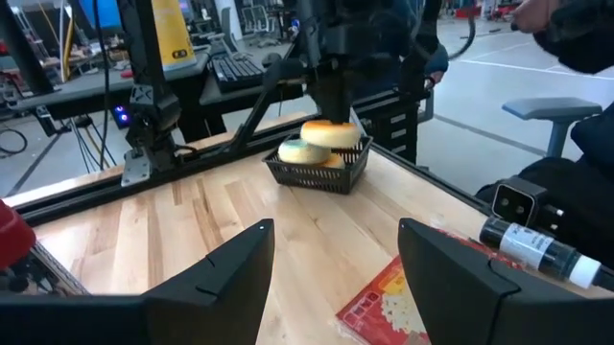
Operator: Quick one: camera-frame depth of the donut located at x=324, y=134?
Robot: 410 millimeters.
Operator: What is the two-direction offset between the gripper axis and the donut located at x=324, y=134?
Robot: 8 millimeters right, 34 millimeters down.
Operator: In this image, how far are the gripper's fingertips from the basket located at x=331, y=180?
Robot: 355 millimeters.
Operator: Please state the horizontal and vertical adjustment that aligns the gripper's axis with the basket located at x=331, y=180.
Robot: 21 millimeters right, 110 millimeters down.
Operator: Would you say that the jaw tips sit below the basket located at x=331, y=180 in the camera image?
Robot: Yes.
